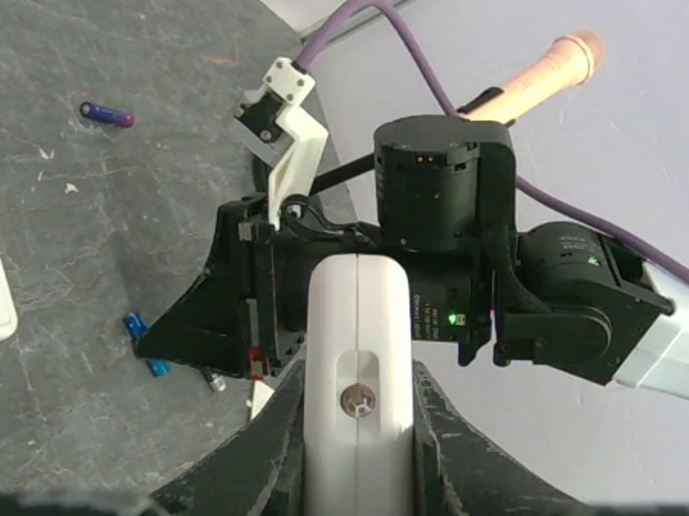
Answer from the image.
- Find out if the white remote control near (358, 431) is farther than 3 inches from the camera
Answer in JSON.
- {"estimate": true}
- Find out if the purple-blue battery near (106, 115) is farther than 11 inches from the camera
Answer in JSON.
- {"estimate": true}
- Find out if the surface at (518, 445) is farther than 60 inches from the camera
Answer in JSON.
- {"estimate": false}
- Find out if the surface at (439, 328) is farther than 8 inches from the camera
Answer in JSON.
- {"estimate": true}
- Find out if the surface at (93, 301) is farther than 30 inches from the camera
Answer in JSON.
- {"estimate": false}
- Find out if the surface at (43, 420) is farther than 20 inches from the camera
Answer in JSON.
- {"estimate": false}
